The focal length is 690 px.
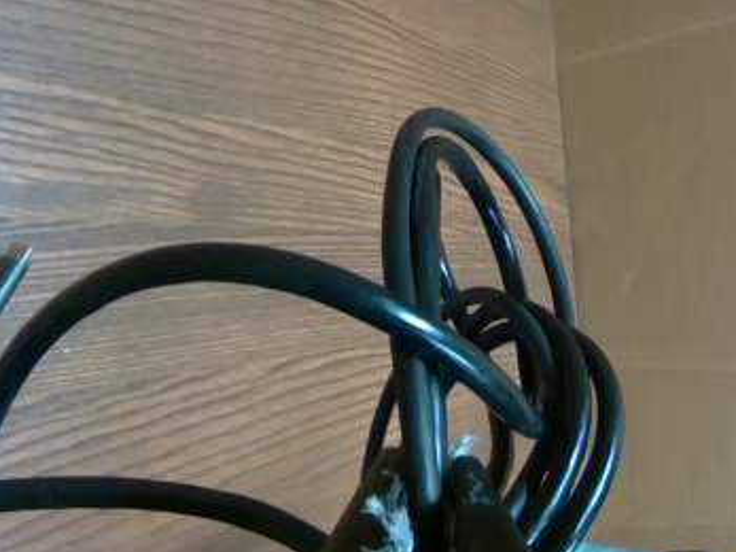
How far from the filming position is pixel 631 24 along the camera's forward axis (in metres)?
0.78

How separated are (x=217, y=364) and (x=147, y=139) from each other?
14.4cm

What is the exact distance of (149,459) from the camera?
0.41 metres

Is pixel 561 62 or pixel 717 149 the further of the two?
pixel 561 62

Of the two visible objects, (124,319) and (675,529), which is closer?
(124,319)

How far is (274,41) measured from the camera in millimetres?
501

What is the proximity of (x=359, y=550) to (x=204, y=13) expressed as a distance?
0.45 meters

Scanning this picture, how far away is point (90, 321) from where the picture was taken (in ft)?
1.28

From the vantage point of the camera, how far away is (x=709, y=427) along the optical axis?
72.8cm

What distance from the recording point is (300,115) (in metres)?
0.51

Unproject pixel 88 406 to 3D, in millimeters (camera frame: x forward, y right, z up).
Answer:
(389, -148, -69)

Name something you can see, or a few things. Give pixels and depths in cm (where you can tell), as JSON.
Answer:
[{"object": "plug", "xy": [5, 274], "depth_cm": 36.1}, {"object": "cables", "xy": [421, 315]}]

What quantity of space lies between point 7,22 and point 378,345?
331 millimetres

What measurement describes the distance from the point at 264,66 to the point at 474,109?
273 mm

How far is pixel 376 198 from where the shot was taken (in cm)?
57.1

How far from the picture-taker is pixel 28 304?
0.37 m

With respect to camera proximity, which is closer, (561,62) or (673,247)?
(673,247)

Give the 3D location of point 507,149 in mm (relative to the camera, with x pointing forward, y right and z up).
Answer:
(735, 153, 138)
